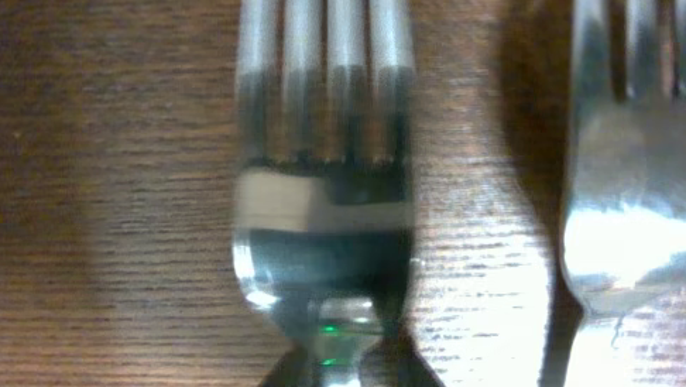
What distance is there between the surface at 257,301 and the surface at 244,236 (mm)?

approx. 13 mm

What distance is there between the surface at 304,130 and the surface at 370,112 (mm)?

approx. 11 mm

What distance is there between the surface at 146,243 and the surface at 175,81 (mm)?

approx. 31 mm

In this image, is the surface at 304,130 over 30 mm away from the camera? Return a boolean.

true

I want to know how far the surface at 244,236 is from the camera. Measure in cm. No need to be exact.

approx. 8 cm

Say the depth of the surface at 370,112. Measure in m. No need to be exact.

approx. 0.07 m

